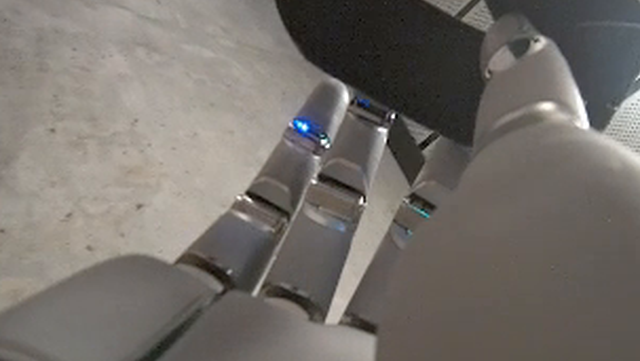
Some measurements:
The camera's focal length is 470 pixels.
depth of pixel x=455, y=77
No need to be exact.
14 centimetres.
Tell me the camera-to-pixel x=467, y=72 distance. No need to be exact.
14 centimetres.
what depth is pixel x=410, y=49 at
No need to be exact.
14 centimetres.
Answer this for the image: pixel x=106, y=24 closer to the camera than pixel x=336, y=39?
No.
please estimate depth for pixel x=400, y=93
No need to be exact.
14 centimetres.
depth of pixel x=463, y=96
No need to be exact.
14 centimetres.
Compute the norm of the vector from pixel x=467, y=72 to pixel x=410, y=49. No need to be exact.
2 centimetres.
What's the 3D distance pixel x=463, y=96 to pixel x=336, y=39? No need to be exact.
4 centimetres.
